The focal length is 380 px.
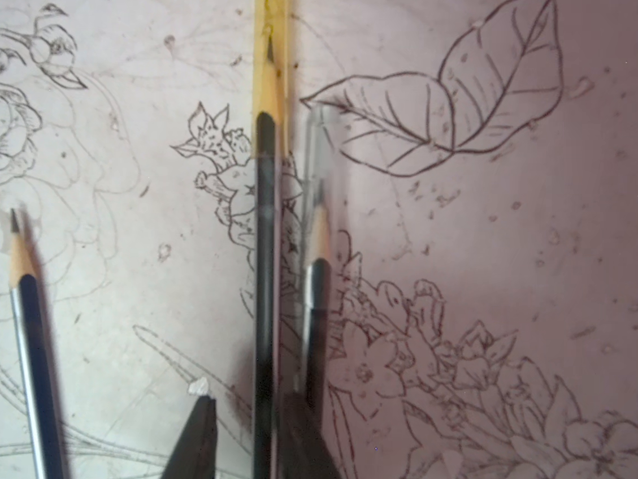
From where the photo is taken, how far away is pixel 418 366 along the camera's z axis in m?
0.11

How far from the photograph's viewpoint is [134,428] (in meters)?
0.11

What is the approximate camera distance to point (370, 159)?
10.5cm

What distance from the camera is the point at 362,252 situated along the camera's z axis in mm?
107

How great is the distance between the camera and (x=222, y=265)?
0.10m

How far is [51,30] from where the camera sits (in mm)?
93

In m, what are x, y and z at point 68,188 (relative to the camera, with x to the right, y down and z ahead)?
(-0.072, -0.013, 0.098)

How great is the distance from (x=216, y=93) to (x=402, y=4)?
0.05 m

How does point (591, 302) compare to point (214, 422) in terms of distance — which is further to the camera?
point (591, 302)

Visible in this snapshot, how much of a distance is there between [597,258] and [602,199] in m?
0.01

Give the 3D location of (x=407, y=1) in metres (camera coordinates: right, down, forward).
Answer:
(0.023, -0.059, 0.102)

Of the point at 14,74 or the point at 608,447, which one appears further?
the point at 608,447

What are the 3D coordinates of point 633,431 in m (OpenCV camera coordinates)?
(0.076, 0.044, 0.118)

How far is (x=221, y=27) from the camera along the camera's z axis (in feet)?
0.32

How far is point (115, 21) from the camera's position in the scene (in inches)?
3.73

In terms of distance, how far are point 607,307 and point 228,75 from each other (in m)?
0.11

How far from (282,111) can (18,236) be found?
82 mm

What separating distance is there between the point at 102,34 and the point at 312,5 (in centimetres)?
6.0

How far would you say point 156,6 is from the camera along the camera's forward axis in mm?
95

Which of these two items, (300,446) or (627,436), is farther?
(627,436)

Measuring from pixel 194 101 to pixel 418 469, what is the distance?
0.363 feet
